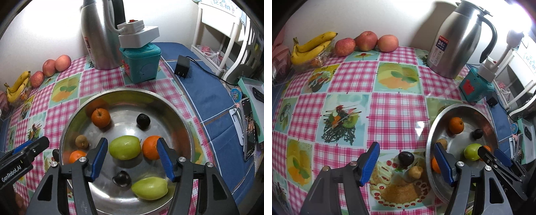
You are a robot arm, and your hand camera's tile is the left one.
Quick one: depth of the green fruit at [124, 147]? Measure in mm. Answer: 142 millimeters.
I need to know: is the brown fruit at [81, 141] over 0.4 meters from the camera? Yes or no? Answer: No.
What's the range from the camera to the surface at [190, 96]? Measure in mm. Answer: 221 millimeters.
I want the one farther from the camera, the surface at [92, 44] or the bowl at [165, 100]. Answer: The surface at [92, 44].
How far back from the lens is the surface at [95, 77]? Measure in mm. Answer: 274 millimeters.
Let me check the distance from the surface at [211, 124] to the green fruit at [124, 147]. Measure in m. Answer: 0.203 meters.
